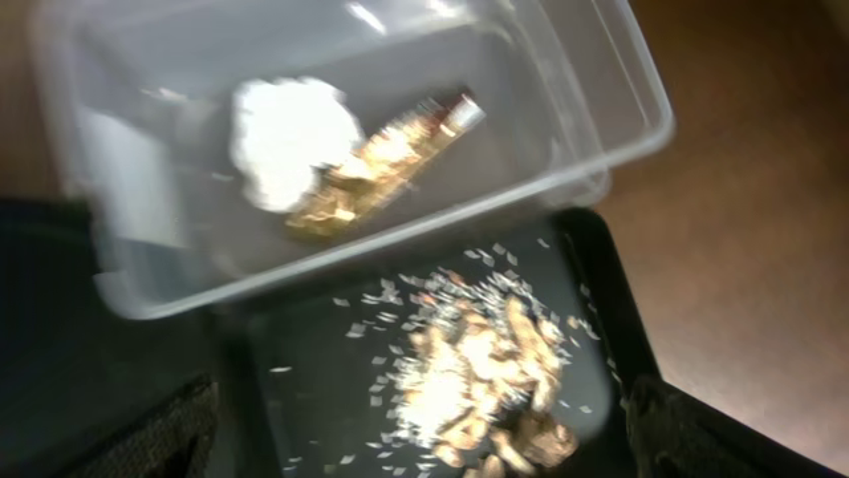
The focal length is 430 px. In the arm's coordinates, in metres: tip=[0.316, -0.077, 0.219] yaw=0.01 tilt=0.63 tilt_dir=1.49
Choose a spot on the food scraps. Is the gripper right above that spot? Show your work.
Food scraps: at (484, 379)
Spot straight below the gripper: (400, 348)
Gap right in the picture ≈ 0.059 m
Gap up in the picture ≈ -0.021 m
Picture right, in the arm's axes = (cos(yaw), sin(yaw)) = (cos(0.01), sin(0.01)) = (1.000, 0.010)
Picture up, in the arm's axes = (-sin(yaw), cos(yaw)) = (-0.010, 1.000)
Move = gap right * picture right + gap up * picture up = 0.059 * (1.000, 0.010) + (-0.021) * (-0.010, 1.000) = (0.059, -0.020) m
Goal = tip + move = (0.316, -0.077) + (0.059, -0.020) = (0.375, -0.097) m
Distance to move = sqrt(0.059^2 + (-0.020)^2) = 0.062 m
Lined up (within 0.02 m)? 0.062 >= 0.02, so no
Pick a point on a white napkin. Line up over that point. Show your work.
White napkin: at (293, 133)
Spot straight below the gripper: (400, 348)
Gap right in the picture ≈ -0.075 m
Gap up in the picture ≈ 0.140 m
Picture right, in the arm's axes = (cos(yaw), sin(yaw)) = (cos(0.01), sin(0.01)) = (1.000, 0.010)
Picture up, in the arm's axes = (-sin(yaw), cos(yaw)) = (-0.010, 1.000)
Move = gap right * picture right + gap up * picture up = -0.075 * (1.000, 0.010) + 0.140 * (-0.010, 1.000) = (-0.076, 0.139) m
Goal = tip + move = (0.316, -0.077) + (-0.076, 0.139) = (0.240, 0.062) m
Distance to move = sqrt((-0.076)^2 + 0.139^2) = 0.158 m
Lined up to begin with (within 0.02 m)? 0.158 >= 0.02, so no
